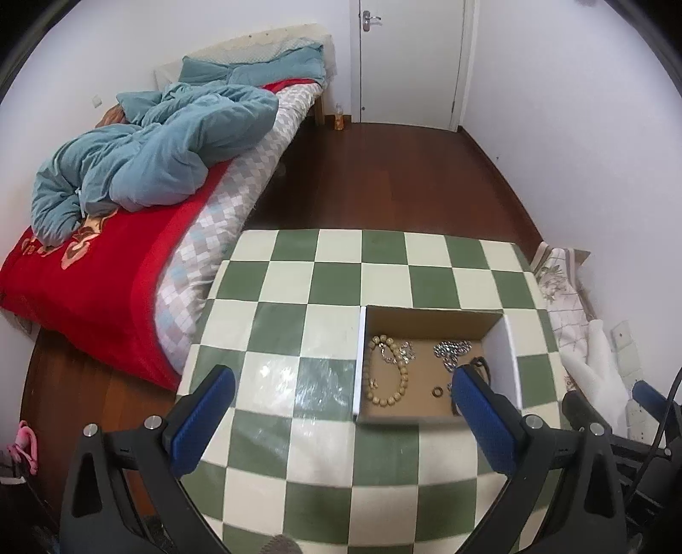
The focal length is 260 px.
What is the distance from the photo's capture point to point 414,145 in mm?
1660

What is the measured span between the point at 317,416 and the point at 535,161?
1446mm

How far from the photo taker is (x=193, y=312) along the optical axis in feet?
1.248

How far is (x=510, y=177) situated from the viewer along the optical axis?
1.220m

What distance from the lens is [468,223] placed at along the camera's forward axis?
1148mm

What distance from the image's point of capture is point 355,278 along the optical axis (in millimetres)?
401

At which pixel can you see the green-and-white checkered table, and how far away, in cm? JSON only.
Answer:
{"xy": [299, 298], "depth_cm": 38.1}

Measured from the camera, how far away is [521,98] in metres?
0.884

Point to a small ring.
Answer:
(436, 391)

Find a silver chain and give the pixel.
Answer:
(452, 352)

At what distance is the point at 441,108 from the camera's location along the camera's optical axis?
172.3 cm

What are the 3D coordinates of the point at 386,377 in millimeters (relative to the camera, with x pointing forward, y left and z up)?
(309, -54, -109)

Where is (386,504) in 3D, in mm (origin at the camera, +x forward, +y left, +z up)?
(217, -49, -242)

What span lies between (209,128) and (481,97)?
1.932 meters

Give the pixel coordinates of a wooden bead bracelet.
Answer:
(389, 371)

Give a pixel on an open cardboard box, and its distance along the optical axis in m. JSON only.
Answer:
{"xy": [435, 318], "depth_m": 0.296}

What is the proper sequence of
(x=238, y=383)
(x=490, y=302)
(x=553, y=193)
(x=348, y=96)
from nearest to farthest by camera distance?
(x=238, y=383)
(x=490, y=302)
(x=553, y=193)
(x=348, y=96)

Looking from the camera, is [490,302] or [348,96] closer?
[490,302]

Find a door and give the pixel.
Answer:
(409,60)

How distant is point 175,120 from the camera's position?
0.373 m

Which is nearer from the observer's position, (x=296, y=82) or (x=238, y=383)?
(x=238, y=383)

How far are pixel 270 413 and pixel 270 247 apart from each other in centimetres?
27.7

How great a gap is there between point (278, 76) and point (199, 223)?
5.040 ft
